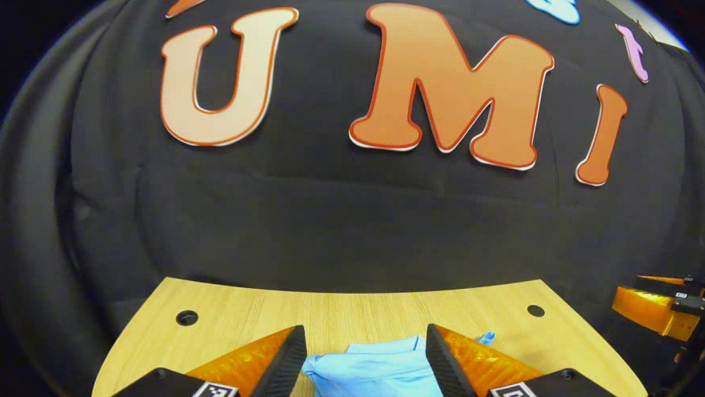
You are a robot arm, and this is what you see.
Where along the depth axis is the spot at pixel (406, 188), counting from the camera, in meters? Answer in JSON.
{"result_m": 0.455}

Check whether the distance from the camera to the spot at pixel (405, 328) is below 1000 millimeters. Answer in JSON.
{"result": true}

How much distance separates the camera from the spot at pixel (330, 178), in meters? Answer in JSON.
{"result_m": 0.448}

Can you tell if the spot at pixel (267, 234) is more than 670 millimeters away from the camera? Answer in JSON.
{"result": false}

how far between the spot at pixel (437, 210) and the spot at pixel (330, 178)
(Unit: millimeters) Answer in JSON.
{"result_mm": 213}

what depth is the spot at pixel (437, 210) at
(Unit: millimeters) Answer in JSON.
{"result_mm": 474}

